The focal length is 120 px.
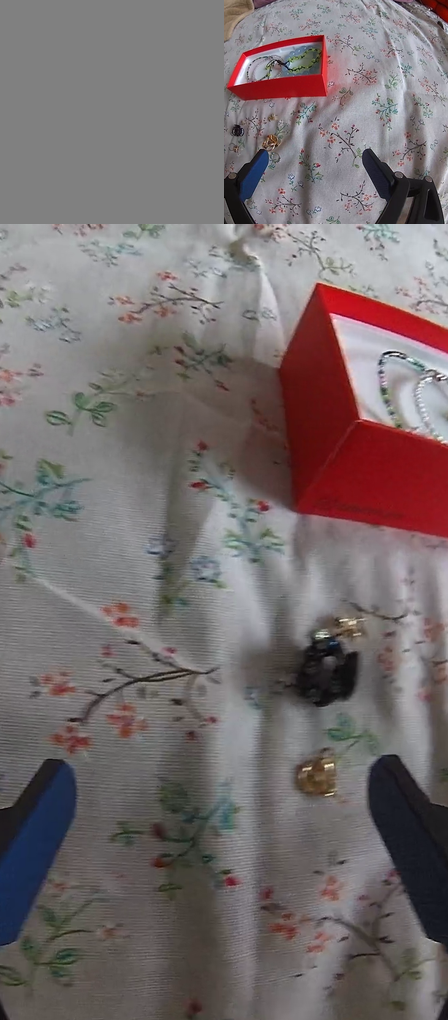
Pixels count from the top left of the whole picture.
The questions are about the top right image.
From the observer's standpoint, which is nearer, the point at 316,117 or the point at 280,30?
the point at 316,117

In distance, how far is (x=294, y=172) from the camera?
0.156m

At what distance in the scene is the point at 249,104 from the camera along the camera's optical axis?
194mm

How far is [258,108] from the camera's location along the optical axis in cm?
19.0

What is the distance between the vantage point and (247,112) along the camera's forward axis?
189 mm

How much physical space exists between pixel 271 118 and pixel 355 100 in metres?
0.142

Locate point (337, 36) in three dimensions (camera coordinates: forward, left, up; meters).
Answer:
(0.235, -0.009, 0.169)

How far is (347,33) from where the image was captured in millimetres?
237

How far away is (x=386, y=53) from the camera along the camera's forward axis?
21.7cm

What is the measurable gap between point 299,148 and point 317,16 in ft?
1.123

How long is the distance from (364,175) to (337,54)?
0.715 feet

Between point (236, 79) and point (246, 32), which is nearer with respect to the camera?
point (236, 79)

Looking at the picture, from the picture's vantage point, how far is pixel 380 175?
2.98 inches

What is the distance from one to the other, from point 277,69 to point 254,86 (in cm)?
4.9

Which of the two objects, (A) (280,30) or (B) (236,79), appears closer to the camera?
(B) (236,79)

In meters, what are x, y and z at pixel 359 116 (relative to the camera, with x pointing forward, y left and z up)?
(0.175, -0.035, -0.007)

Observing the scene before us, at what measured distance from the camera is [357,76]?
203 mm
